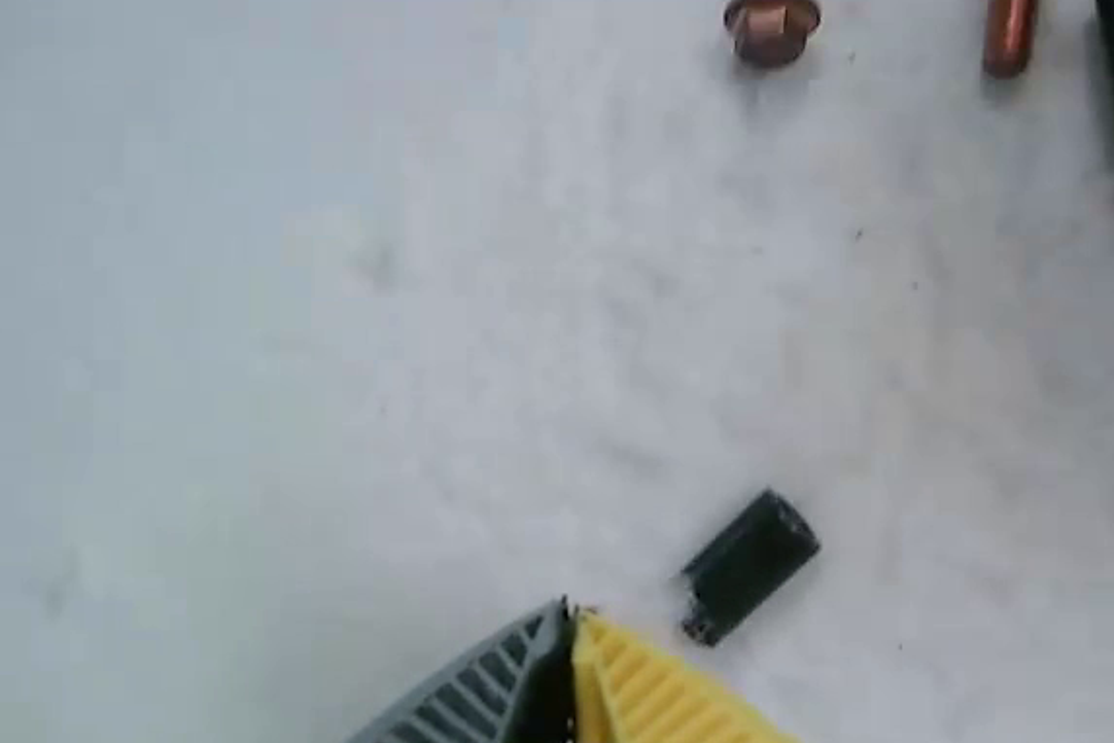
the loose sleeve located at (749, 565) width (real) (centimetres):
1.8
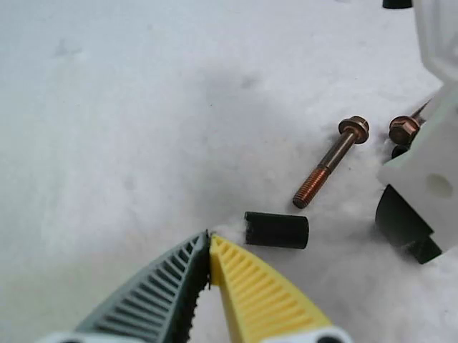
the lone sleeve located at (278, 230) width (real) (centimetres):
1.7
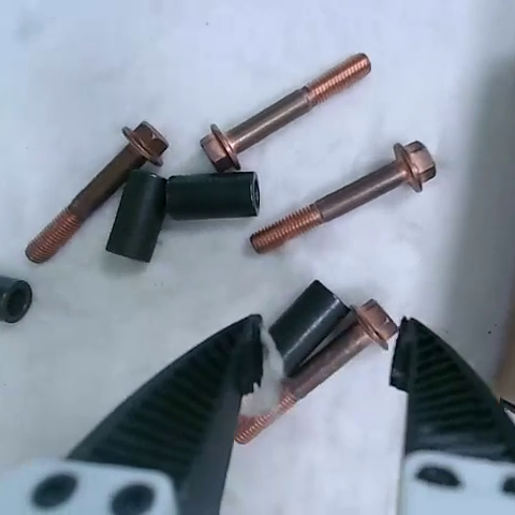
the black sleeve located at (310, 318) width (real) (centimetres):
1.7
